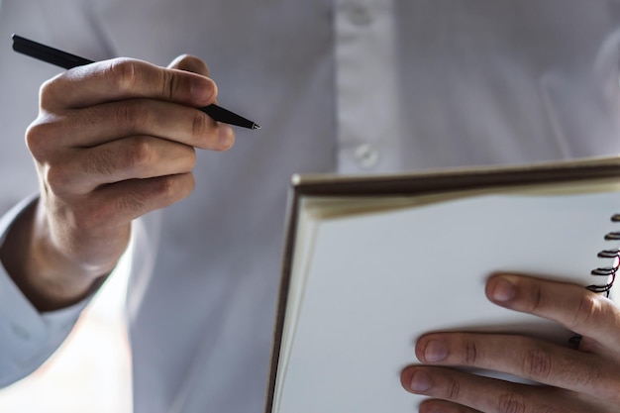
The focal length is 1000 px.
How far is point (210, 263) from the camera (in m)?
0.599
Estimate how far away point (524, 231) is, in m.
0.430
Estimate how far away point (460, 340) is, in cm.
46.4
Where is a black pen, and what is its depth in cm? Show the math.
Pixel: (79, 60)
Opposite edges: (12, 37), (259, 128)
Apparent size = sqrt((259 - 12)^2 + (128 - 37)^2) = 263 px
True size ≈ 13.0 cm
Distance from the camera = focal length * true size / apparent size = 1000 * 13.0 / 263 = 49.4 cm
